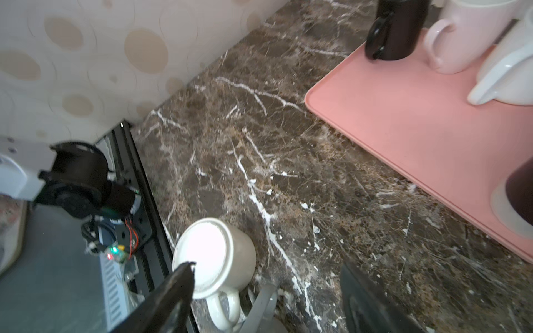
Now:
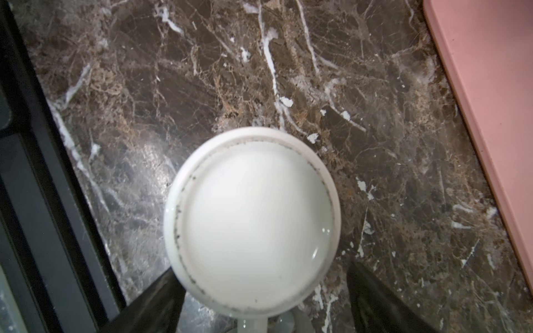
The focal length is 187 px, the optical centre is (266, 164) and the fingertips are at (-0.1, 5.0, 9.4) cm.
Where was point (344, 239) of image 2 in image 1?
[303, 241]
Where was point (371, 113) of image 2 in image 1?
[298, 166]
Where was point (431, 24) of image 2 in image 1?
[314, 112]
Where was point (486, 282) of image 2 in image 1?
[437, 241]
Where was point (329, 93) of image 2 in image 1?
[272, 167]
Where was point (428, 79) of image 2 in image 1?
[326, 135]
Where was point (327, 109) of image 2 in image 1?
[273, 175]
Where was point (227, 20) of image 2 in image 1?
[222, 161]
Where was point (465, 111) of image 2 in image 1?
[354, 140]
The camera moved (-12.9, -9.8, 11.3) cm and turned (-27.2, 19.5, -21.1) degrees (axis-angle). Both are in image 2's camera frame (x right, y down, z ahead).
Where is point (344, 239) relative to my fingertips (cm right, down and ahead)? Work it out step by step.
Match in image 1: (303, 241)
Lens distortion: small
Without the rotation = (303, 241) rotated by (27.2, -19.5, 21.1) degrees = (226, 145)
Disparity in x = 226 - 344 = -118 px
Pixels from centre = 226 - 266 = -40 px
Depth = (focal length * move right - pixels from centre * move ahead) / disparity = (187 * (-12.9) - (-40) * 11.3) / (-118) = (-2412.3 - (-452)) / (-118) = -1960.3 / (-118) = 16.6 cm
Right of the camera ≈ 7.0 cm
Down from the camera ≈ 6.3 cm
From the fingertips = (right, down, depth) - fingertips = (7.0, 6.3, 16.6) - (-0.1, 5.0, 9.4) = (7.1, 1.3, 7.2) cm
Between the fingers? no
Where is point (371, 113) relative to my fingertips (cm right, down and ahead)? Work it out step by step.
Match in image 1: (298, 166)
Lens distortion: small
Without the rotation = (298, 166) rotated by (27.2, -19.5, 21.1) degrees = (249, 72)
Disparity in x = 249 - 371 = -122 px
Pixels from centre = 249 - 266 = -17 px
Depth = (focal length * move right - pixels from centre * move ahead) / disparity = (187 * (-12.9) - (-17) * 11.3) / (-122) = (-2412.3 - (-192.1)) / (-122) = -2220.2 / (-122) = 18.2 cm
Right of the camera ≈ 10.3 cm
Down from the camera ≈ -4.6 cm
From the fingertips = (right, down, depth) - fingertips = (10.3, -4.6, 18.2) - (-0.1, 5.0, 9.4) = (10.4, -9.6, 8.8) cm
Between the fingers? no
